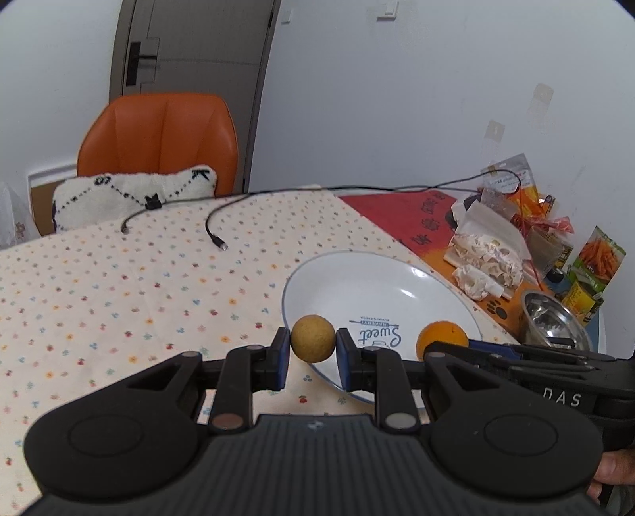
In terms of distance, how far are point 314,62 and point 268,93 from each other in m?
0.428

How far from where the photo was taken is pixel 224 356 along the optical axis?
0.240 meters

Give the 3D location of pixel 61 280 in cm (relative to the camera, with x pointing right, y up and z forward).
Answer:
(-29.9, -1.8, 25.1)

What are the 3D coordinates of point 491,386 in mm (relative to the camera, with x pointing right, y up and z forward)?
(50, -35, 68)

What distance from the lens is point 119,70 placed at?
3.145ft

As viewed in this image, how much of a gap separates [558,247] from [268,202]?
1.853 ft

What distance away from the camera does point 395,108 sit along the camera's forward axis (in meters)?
0.925

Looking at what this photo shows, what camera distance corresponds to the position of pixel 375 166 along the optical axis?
3.499ft

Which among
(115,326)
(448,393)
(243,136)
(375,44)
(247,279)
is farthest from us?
(243,136)

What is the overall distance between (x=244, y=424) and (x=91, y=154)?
2.815 feet

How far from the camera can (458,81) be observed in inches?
28.02

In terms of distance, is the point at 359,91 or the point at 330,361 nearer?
the point at 330,361

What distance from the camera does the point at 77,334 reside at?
209mm

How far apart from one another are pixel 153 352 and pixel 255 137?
5.588ft

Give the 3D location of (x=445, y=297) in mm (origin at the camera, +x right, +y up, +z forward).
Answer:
(151, -37, 321)

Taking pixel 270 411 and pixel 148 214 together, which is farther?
pixel 148 214

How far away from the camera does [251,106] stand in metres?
1.559

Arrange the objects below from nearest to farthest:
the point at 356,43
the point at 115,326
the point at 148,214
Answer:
the point at 115,326
the point at 148,214
the point at 356,43

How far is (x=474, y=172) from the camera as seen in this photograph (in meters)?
0.773

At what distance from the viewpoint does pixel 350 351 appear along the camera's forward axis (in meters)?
0.112

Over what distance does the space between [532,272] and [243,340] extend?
548mm

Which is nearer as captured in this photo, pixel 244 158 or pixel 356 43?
pixel 356 43

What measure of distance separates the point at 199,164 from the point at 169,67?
0.930 metres
